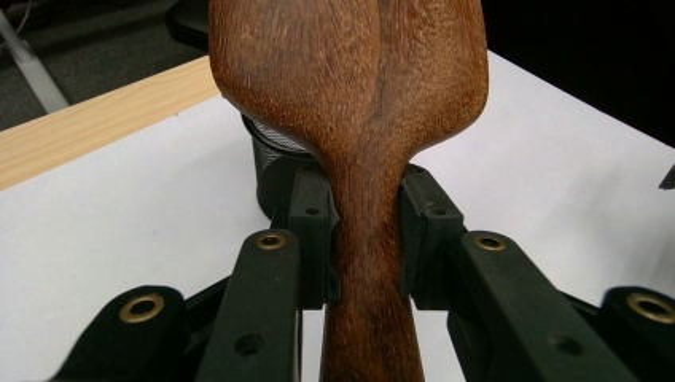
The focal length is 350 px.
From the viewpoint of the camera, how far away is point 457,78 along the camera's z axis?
106 millimetres

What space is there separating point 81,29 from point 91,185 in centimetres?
162.4

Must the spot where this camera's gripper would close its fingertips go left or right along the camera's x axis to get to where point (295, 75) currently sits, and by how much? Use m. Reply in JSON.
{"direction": "left", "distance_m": 0.022}

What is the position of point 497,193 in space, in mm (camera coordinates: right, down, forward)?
(153, 2, 330)

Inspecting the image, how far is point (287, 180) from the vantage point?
233mm

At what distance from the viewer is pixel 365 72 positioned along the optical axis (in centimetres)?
10.0

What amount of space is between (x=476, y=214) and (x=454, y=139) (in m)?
0.094

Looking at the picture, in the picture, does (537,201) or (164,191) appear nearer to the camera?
(164,191)

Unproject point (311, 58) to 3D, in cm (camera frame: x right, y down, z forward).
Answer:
(-0.8, -3.8, 10.0)

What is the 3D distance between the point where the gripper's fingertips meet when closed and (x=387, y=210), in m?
0.016

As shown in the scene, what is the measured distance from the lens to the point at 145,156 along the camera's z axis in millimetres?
311

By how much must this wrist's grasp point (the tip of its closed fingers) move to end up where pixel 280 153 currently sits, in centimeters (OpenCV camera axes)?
(-4.3, -2.4, 9.2)

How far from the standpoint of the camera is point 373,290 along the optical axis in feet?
0.288

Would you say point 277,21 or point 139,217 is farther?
point 139,217

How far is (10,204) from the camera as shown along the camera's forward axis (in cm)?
26.9

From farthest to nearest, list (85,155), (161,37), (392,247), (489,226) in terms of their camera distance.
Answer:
1. (161,37)
2. (85,155)
3. (489,226)
4. (392,247)

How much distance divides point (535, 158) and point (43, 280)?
0.443m

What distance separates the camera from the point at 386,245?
93 millimetres

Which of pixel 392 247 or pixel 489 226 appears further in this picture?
pixel 489 226

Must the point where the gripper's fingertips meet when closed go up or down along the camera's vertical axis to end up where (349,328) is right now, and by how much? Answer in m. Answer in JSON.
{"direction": "down", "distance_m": 0.032}

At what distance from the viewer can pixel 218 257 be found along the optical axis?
0.262 metres

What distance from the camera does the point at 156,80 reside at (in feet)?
1.326

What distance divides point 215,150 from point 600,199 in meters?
0.378

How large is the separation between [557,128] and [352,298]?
1.351ft

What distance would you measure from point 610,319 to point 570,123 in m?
0.425

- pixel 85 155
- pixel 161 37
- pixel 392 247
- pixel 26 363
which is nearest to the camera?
pixel 392 247

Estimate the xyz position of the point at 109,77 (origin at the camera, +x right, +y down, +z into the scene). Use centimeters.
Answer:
(-87.4, -43.7, 131.1)
